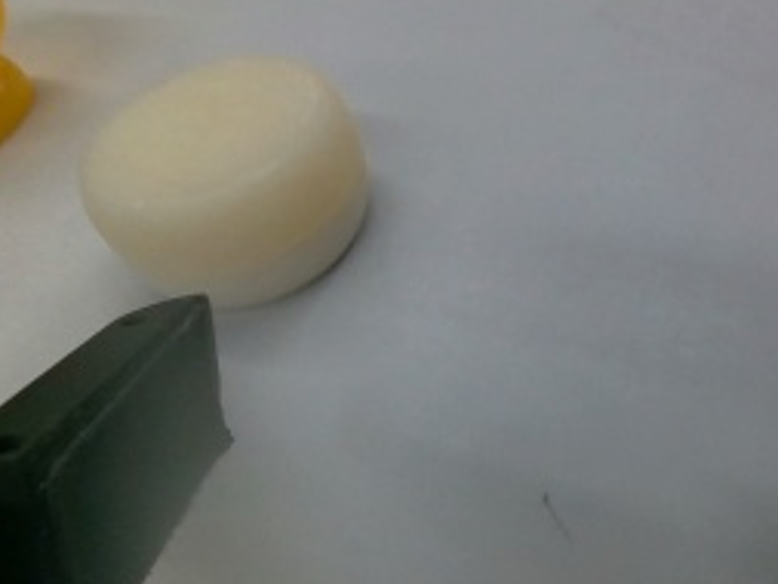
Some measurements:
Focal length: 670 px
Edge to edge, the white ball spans 6.0 centimeters.
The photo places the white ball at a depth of 14.5 centimeters.
